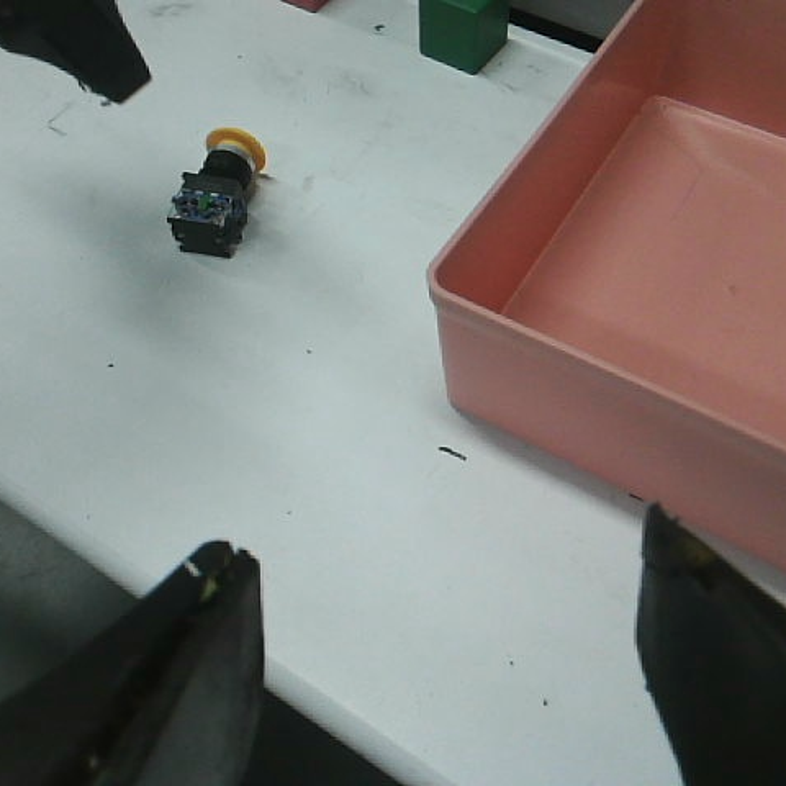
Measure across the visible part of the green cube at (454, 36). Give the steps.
Actual size ≈ 6.2 cm
Edge pixels: (421, 36), (506, 36)
Size in pixels = 506 − 421 = 85 px
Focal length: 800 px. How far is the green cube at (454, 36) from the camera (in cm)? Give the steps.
Depth = focal length × actual size ÷ size in pixels = 800 × 6.2 ÷ 85 = 58.4 cm
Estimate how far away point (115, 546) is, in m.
0.385
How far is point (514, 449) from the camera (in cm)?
41.6
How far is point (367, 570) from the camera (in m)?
0.380
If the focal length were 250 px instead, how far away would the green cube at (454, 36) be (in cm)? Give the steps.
Depth = focal length × actual size ÷ size in pixels = 250 × 6.2 ÷ 85 = 18.2 cm
